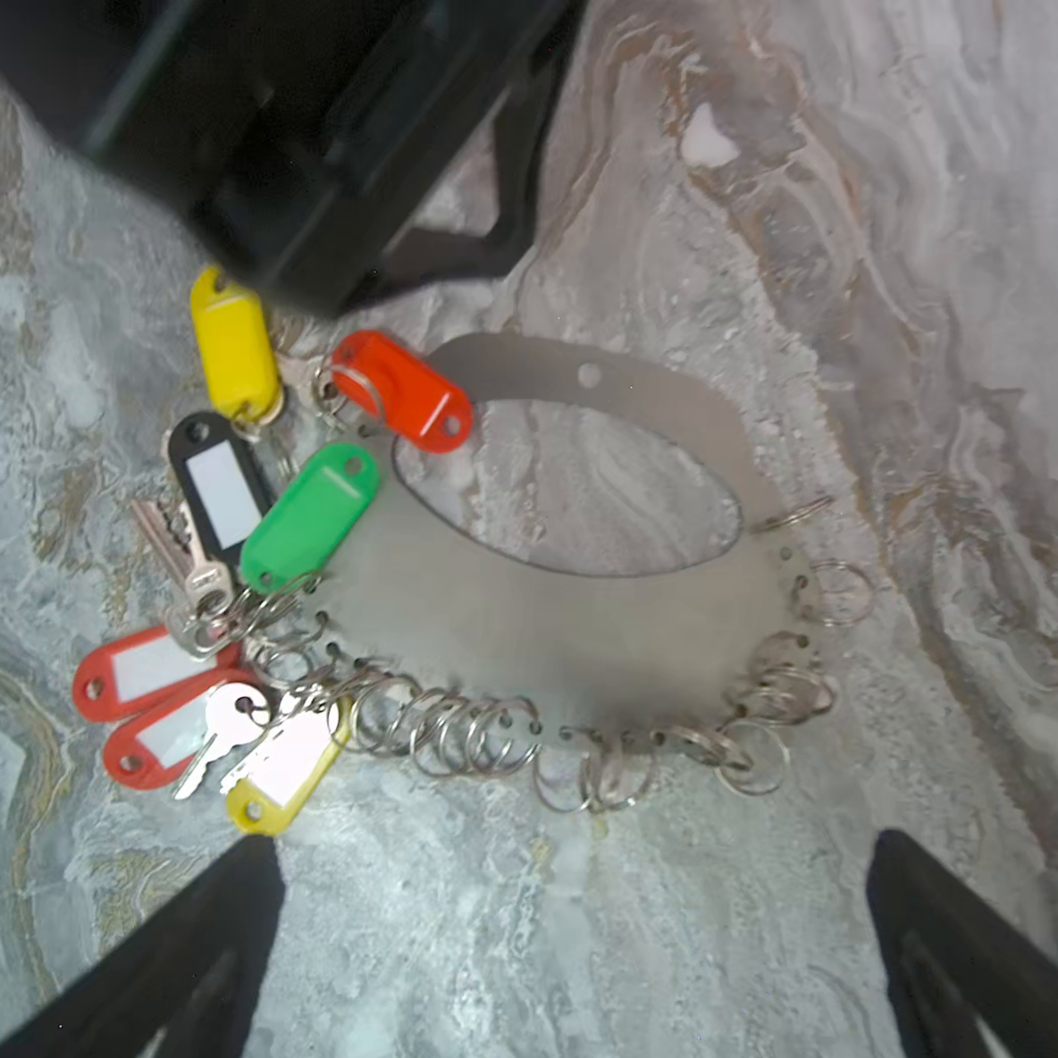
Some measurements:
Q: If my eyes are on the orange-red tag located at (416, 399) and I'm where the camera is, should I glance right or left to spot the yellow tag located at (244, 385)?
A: left
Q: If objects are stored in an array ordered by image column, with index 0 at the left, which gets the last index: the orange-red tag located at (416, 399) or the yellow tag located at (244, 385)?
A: the orange-red tag
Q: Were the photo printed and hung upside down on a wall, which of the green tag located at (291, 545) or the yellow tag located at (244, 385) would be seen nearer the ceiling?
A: the green tag
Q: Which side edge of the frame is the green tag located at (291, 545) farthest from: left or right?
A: right
